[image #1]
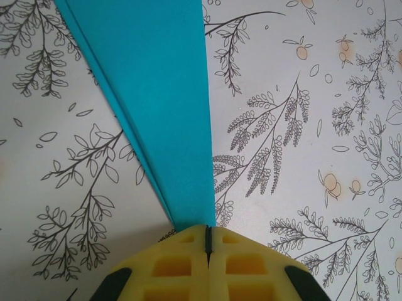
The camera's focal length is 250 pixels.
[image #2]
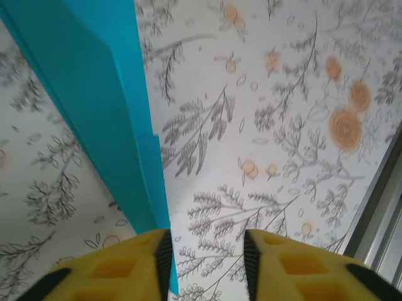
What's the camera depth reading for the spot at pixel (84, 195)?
Close to 13.4 centimeters.
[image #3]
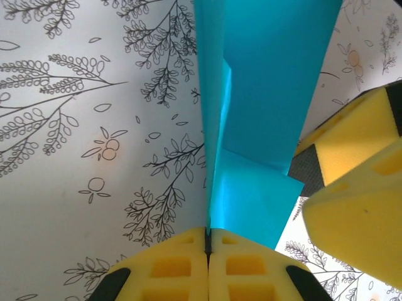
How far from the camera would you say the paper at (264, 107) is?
The paper at (264, 107) sits about 12.1 centimeters away.
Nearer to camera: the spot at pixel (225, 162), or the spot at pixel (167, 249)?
The closer one is the spot at pixel (167, 249).
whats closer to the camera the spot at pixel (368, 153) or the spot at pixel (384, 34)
Going with the spot at pixel (368, 153).
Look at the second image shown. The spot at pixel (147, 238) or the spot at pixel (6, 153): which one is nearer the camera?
The spot at pixel (147, 238) is the nearer one.
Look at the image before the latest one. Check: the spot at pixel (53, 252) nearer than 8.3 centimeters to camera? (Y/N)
N
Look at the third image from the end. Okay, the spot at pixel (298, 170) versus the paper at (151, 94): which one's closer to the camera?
The paper at (151, 94) is nearer.
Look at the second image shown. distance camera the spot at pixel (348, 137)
It's 21.7 centimeters away.
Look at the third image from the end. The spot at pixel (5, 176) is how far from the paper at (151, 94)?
Around 5.5 centimeters, point to point.
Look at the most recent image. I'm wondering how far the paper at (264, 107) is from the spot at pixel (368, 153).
roughly 5.5 centimeters
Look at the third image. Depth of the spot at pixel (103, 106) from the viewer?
It's roughly 9.8 centimeters from the lens.
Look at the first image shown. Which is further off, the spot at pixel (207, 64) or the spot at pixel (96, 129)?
The spot at pixel (207, 64) is further away.
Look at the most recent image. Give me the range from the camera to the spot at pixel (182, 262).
Depth: 7.0 centimeters.
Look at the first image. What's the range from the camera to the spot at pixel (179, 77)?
Looks like 9.9 centimeters.
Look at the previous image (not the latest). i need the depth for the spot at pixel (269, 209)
Around 17.8 centimeters.
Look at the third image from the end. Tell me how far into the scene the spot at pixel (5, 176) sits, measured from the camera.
It's 7.5 centimeters away.
